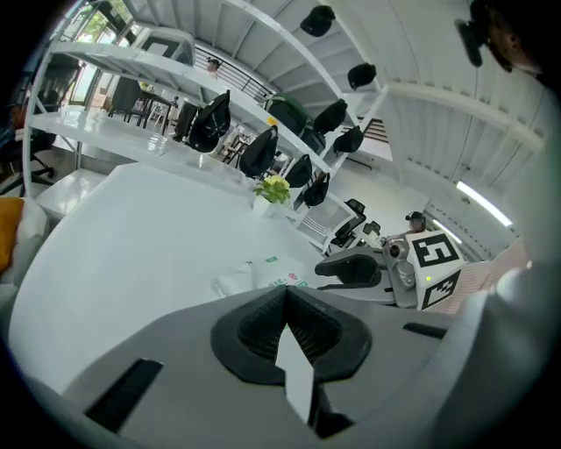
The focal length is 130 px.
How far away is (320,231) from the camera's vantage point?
1263 millimetres

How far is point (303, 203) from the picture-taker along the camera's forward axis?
1.049m

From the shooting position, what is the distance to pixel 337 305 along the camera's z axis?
0.241ft

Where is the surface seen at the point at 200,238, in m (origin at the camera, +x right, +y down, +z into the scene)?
(-0.157, 0.030, 0.227)

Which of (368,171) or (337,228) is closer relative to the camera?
(337,228)

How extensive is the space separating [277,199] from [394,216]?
4199mm

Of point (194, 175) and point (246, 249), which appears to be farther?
point (194, 175)

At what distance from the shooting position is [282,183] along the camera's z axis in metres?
0.449

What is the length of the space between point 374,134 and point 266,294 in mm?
4825

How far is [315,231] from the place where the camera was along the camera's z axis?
1.267m

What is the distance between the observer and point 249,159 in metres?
0.554

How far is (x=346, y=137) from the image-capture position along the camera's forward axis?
728 mm

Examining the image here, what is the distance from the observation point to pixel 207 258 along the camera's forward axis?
201 mm

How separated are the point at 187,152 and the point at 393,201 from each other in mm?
4591

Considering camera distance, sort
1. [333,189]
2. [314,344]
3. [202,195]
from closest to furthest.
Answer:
[314,344], [202,195], [333,189]

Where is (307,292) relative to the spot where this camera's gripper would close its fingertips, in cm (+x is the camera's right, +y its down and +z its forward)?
(1.1, 0.3, -1.2)

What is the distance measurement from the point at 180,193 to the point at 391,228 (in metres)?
4.427

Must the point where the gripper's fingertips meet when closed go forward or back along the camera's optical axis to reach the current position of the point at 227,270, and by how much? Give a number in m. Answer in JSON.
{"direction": "forward", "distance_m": 0.096}

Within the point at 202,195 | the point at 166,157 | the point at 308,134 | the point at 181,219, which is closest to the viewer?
the point at 181,219

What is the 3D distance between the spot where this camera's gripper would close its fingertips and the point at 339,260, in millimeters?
119

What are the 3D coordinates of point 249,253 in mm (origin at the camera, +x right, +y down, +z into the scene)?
(-72, 66, 275)

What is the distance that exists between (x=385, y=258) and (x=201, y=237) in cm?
32.1

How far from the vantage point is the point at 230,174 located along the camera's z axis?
0.840 m

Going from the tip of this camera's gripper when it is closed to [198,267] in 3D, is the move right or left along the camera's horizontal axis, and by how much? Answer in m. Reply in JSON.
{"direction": "left", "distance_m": 0.136}

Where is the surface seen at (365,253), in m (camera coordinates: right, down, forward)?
(0.132, 0.051, 0.190)

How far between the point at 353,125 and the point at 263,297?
116.3cm
